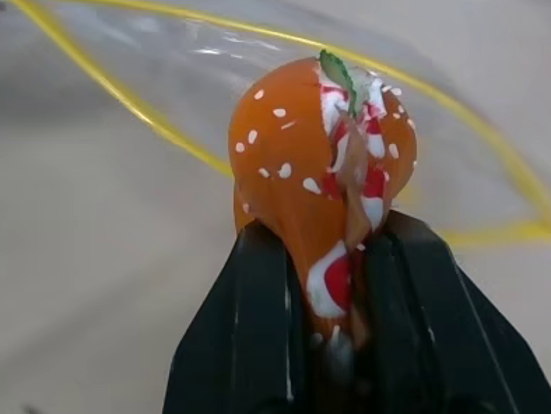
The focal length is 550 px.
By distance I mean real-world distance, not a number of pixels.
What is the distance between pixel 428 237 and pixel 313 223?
1.7 centimetres

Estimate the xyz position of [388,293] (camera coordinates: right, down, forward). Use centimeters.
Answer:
(1.4, 1.0, 6.8)

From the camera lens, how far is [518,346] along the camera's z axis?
64 millimetres

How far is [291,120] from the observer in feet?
0.25

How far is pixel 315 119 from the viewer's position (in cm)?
7.6

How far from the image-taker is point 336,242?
73mm

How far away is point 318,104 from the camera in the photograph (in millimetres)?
77

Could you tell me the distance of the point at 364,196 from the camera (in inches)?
2.98

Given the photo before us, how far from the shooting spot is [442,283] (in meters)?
0.07

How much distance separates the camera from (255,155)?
0.08 metres

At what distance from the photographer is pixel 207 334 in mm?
64

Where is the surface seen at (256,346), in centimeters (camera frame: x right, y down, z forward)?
(-0.2, 1.5, 6.1)

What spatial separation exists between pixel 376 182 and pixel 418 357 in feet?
0.09

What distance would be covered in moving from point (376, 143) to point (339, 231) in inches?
0.59

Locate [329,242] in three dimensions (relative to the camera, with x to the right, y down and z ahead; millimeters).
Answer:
(7, 5, 73)

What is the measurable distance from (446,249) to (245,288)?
2.7 cm
